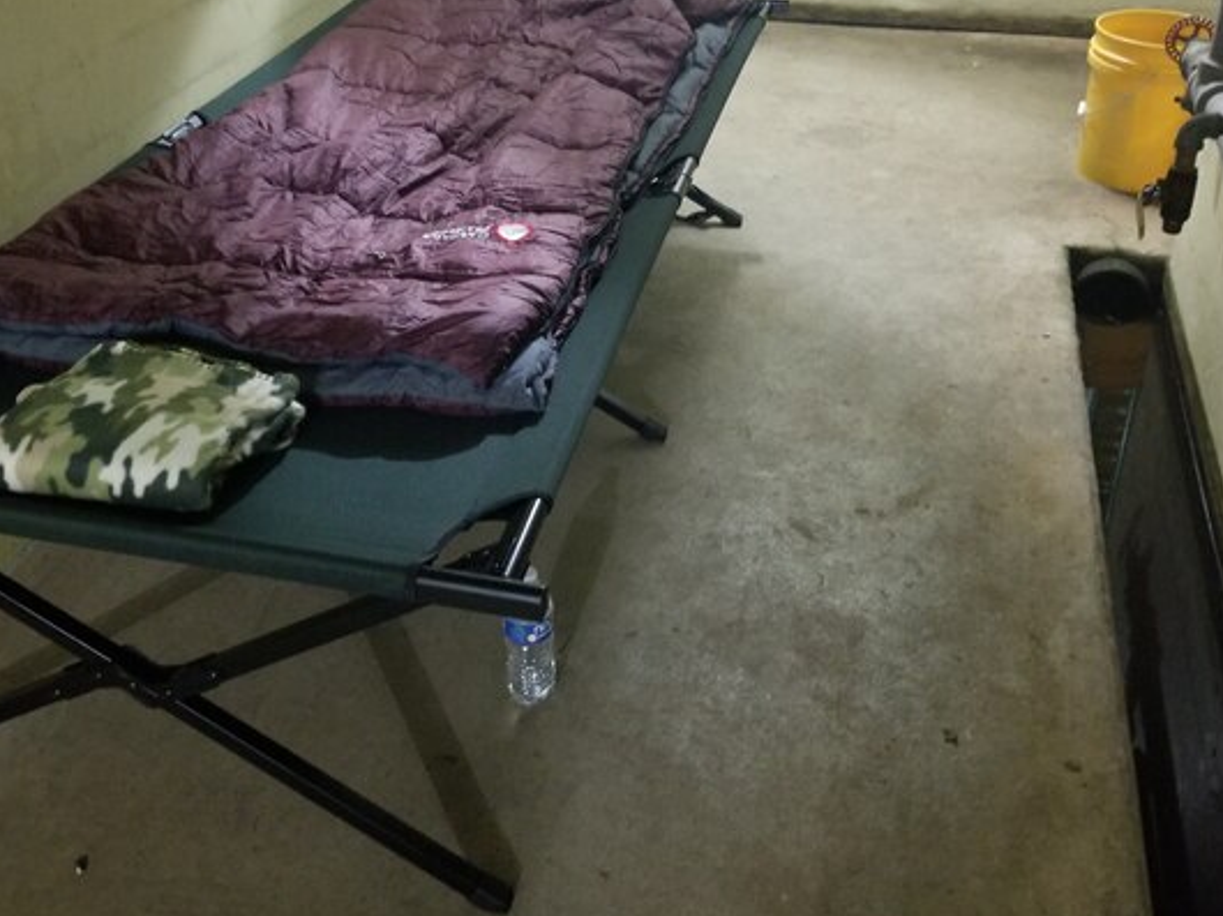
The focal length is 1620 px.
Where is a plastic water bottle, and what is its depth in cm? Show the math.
Pixel: (531, 656)
Edges: (529, 707), (531, 571)
Apparent span = sqrt((531 - 529)^2 + (707 - 571)^2) = 136 px
Physical span: about 15.4 cm
Distance from the camera = focal length * physical span / apparent span = 1620 * 15.4 / 136 = 183.4 cm
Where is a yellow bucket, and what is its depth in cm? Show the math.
Pixel: (1131, 100)
Edges: (1120, 190), (1141, 10)
Apparent span = sqrt((1141 - 1120)^2 + (190 - 10)^2) = 181 px
Physical span: about 32.0 cm
Distance from the camera = focal length * physical span / apparent span = 1620 * 32.0 / 181 = 286.4 cm
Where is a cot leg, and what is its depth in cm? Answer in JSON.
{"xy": [167, 697], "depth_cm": 161.3}
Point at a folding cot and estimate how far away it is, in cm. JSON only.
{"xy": [266, 517], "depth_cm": 149.5}
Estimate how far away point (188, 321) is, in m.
1.689
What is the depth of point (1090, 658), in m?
1.862
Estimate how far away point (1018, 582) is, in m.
1.981
